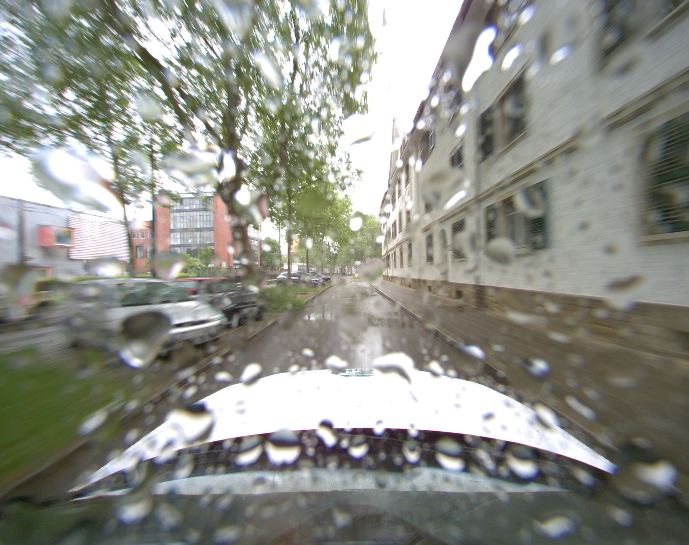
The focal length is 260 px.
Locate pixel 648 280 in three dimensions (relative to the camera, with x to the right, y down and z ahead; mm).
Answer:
(4528, 143, 3894)

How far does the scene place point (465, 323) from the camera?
6.68 meters

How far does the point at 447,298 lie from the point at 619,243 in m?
7.85

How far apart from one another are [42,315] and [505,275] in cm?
1599

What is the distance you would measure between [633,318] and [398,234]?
65.1 ft

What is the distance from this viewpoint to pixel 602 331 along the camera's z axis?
4.56 metres

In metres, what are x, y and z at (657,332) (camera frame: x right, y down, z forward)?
(4.48, 0.88, 3.75)

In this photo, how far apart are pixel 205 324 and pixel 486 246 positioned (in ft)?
26.9

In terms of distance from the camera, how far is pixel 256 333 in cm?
704

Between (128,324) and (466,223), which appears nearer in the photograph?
(128,324)

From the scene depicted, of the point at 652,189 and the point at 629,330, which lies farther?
the point at 629,330

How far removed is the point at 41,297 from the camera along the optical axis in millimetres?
9498

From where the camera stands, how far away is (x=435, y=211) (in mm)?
13568

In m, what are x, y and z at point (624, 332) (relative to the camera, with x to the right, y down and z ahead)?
(4.48, 0.99, 4.20)

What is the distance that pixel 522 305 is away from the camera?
262 inches

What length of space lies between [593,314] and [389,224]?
25.9m

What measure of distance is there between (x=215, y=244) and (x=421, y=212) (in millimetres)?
47126

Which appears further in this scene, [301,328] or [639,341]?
[301,328]

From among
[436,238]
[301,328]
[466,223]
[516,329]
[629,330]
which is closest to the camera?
[629,330]

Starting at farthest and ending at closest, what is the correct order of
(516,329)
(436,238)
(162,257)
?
(162,257), (436,238), (516,329)

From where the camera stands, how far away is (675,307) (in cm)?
358

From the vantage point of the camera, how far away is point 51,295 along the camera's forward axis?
32.3ft

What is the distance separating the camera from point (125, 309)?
4757 mm
